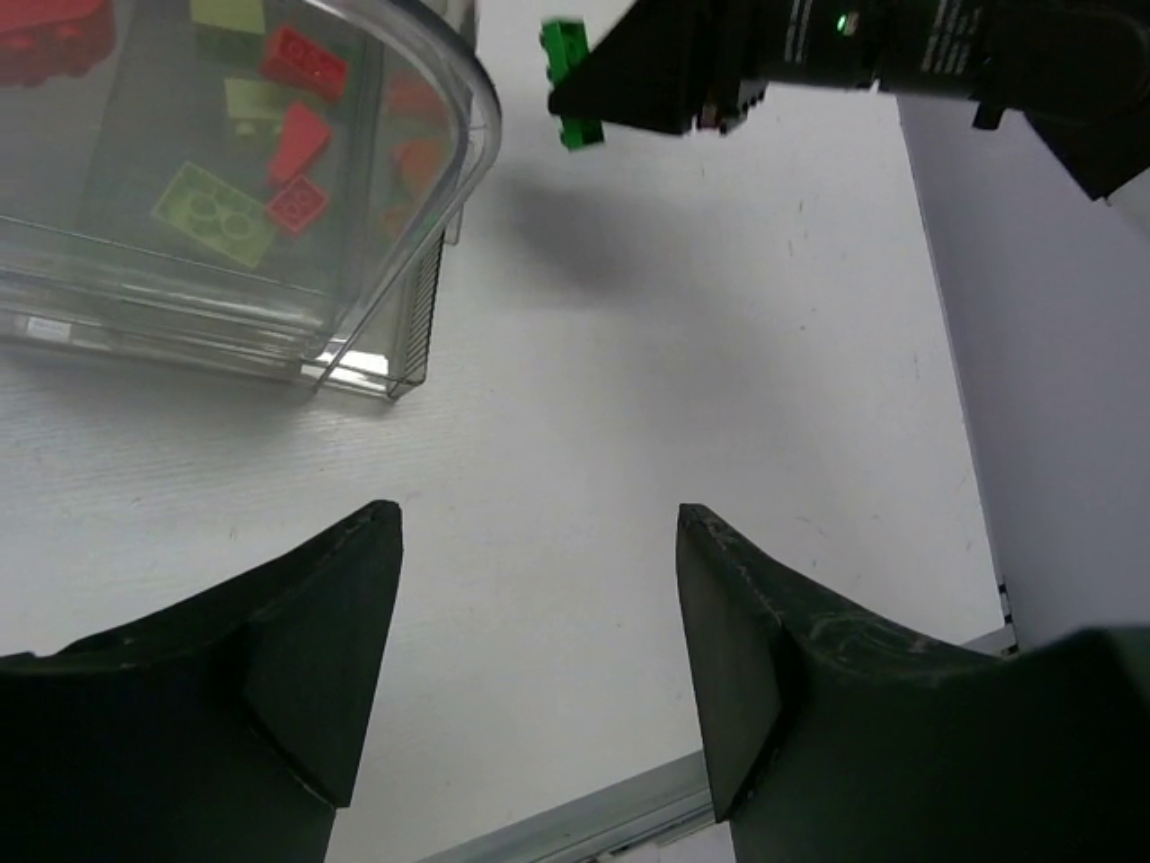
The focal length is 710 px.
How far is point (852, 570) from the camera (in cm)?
58.4
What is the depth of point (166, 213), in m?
0.285
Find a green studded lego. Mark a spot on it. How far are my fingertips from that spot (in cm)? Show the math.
Where the fingertips would meet: pixel (536, 517), depth ≈ 14.9 cm
Green studded lego: pixel (209, 211), depth ≈ 29.1 cm
Forward = object depth - fingertip depth = 29.1 - 14.9 = 14.2 cm
Right of the fingertips ≈ -14.1 cm
Down from the fingertips ≈ -11.1 cm
Total distance = √(forward² + right² + down²) = √(14.2² + (-14.1)² + (-11.1)²) = 22.9 cm
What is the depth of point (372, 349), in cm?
43.0
